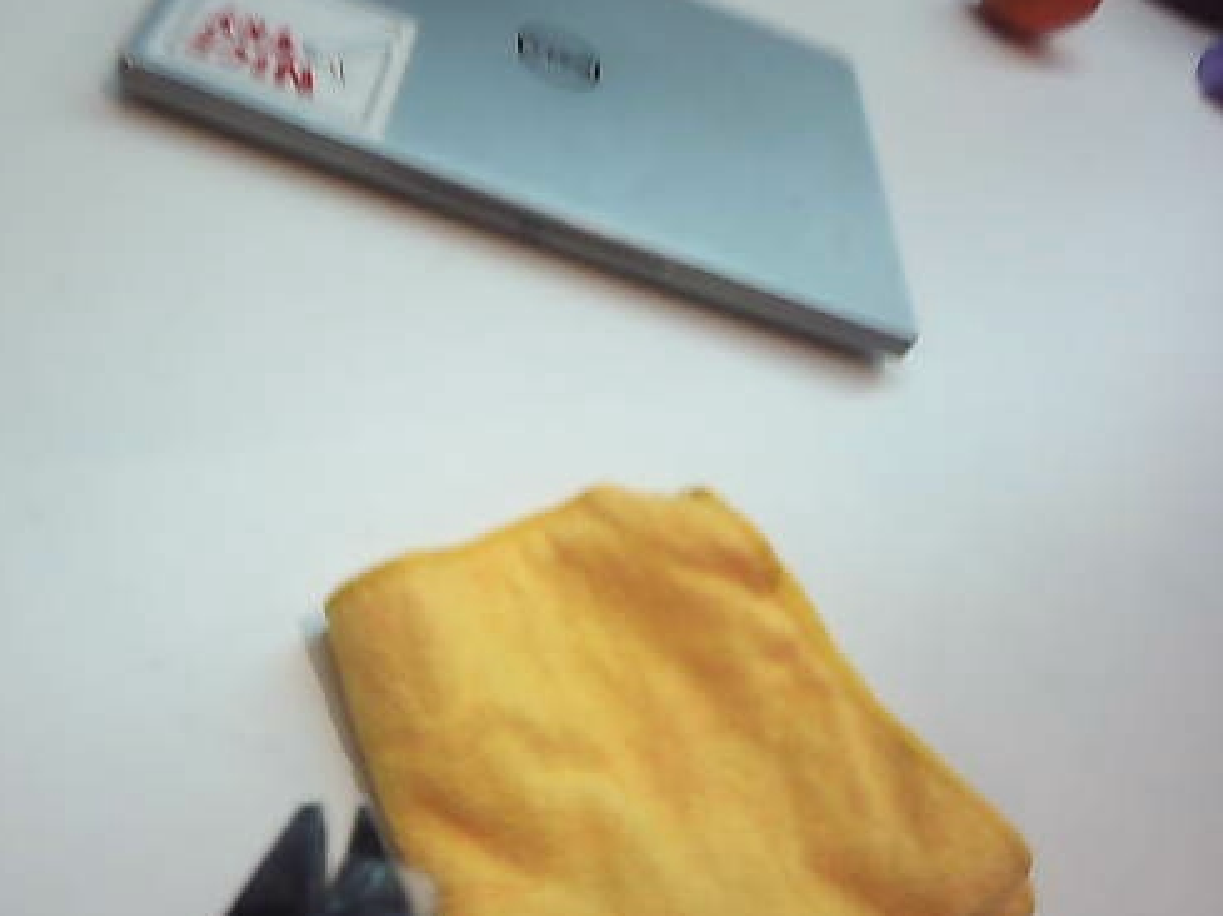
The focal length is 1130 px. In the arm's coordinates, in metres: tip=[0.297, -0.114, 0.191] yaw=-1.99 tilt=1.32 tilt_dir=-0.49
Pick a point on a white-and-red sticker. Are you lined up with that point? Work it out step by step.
White-and-red sticker: pixel (281, 41)
Going straight down, the gripper lands: below the image
Error right in the image ≈ -0.025 m
Error up in the image ≈ 0.375 m
Image right, in the arm's axes = (cos(yaw), sin(yaw)) = (cos(-1.99), sin(-1.99)) = (-0.407, -0.913)
Image up, in the arm's axes = (-sin(yaw), cos(yaw)) = (0.913, -0.407)
Move = error right · image right + error up · image up = -0.025 · (-0.407, -0.913) + 0.375 · (0.913, -0.407) = (0.353, -0.130) m
New position = tip + move = (0.297, -0.114) + (0.353, -0.130) = (0.650, -0.244) m
Length of the move = √(0.353² + (-0.130)²) = 0.376 m
Lined up (within 0.02 m)? 0.376 ≥ 0.02, so no
